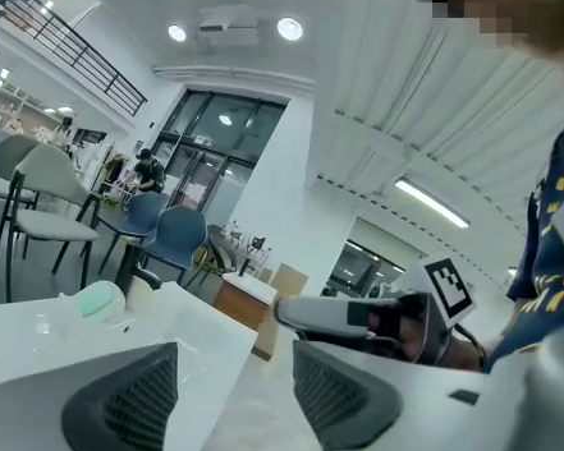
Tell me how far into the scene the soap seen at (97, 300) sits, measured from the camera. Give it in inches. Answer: approx. 9.8 inches
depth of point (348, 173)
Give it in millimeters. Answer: approx. 3373 millimeters
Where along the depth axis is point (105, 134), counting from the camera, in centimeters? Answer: approx. 440.4 centimeters
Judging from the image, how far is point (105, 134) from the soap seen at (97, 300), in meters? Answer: approx. 7.386 meters
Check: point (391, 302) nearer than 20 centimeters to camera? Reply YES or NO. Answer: YES
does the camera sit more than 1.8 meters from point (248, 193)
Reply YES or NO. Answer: YES
